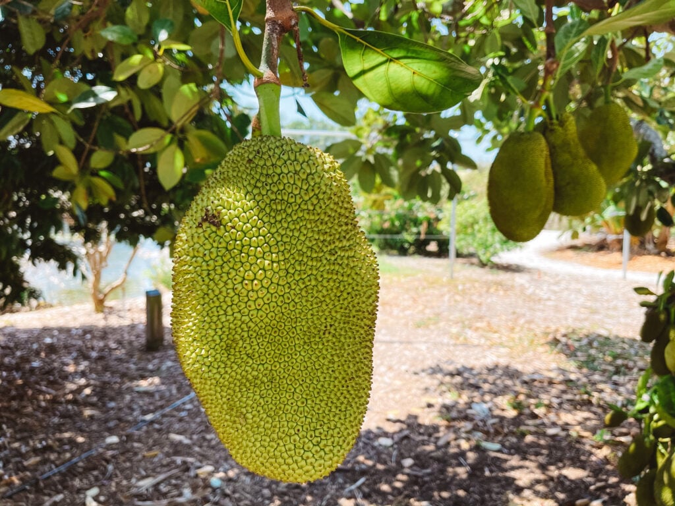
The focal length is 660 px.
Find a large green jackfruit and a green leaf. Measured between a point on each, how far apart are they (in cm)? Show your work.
Large green jackfruit: at (277, 309), depth: about 72.8 cm
Green leaf: at (405, 72), depth: about 73.0 cm
Difference across the image: about 29.8 cm
Depth difference = 73.0 - 72.8 = 0.2 cm
Distance = sqrt(difference across the image^2 + depth difference^2) = sqrt(29.8^2 + 0.2^2) = 29.8 cm
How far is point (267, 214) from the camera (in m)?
0.73
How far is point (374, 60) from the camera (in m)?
0.73
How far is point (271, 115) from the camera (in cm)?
72.9
